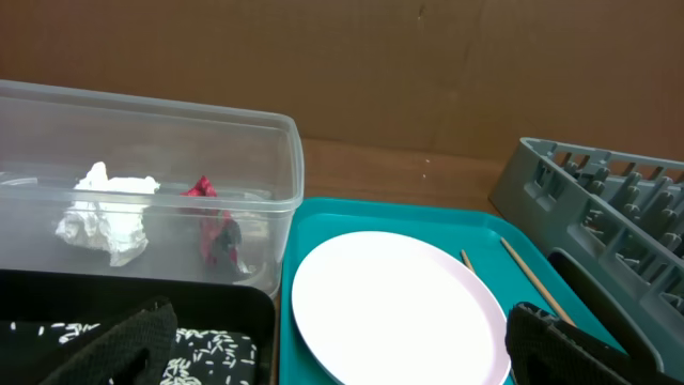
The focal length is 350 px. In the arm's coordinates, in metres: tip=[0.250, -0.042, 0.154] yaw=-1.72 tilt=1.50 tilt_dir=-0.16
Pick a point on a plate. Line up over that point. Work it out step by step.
Plate: at (400, 319)
Where the gripper would land: below the picture
Offset right in the picture: about 0.081 m
Offset up in the picture: about 0.138 m
Picture right, in the arm's axes = (cos(yaw), sin(yaw)) = (cos(-1.72), sin(-1.72)) = (-0.149, -0.989)
Picture up, in the arm's axes = (-sin(yaw), cos(yaw)) = (0.989, -0.149)
Move = offset right * picture right + offset up * picture up = 0.081 * (-0.149, -0.989) + 0.138 * (0.989, -0.149) = (0.124, -0.101) m
Target = tip + move = (0.250, -0.042) + (0.124, -0.101) = (0.374, -0.143) m
Distance to move = sqrt(0.124^2 + (-0.101)^2) = 0.160 m
Already lined up (within 0.02 m)? 0.160 >= 0.02, so no
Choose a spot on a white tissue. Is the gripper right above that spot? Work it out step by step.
White tissue: at (100, 225)
Where the gripper would land: below the picture
Offset right in the picture: about -0.152 m
Offset up in the picture: about 0.129 m
Picture right, in the arm's axes = (cos(yaw), sin(yaw)) = (cos(-1.72), sin(-1.72)) = (-0.149, -0.989)
Picture up, in the arm's axes = (-sin(yaw), cos(yaw)) = (0.989, -0.149)
Move = offset right * picture right + offset up * picture up = -0.152 * (-0.149, -0.989) + 0.129 * (0.989, -0.149) = (0.150, 0.131) m
Target = tip + move = (0.250, -0.042) + (0.150, 0.131) = (0.400, 0.089) m
Distance to move = sqrt(0.150^2 + 0.131^2) = 0.199 m
Lined up (within 0.02 m)? 0.199 >= 0.02, so no
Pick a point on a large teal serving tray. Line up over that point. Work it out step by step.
Large teal serving tray: at (454, 229)
Where the gripper would land: below the picture
Offset right in the picture: about 0.178 m
Offset up in the picture: about 0.298 m
Picture right, in the arm's axes = (cos(yaw), sin(yaw)) = (cos(-1.72), sin(-1.72)) = (-0.149, -0.989)
Picture up, in the arm's axes = (-sin(yaw), cos(yaw)) = (0.989, -0.149)
Move = offset right * picture right + offset up * picture up = 0.178 * (-0.149, -0.989) + 0.298 * (0.989, -0.149) = (0.268, -0.220) m
Target = tip + move = (0.250, -0.042) + (0.268, -0.220) = (0.518, -0.262) m
Distance to move = sqrt(0.268^2 + (-0.220)^2) = 0.347 m
Already lined up (within 0.02 m)? 0.347 >= 0.02, so no
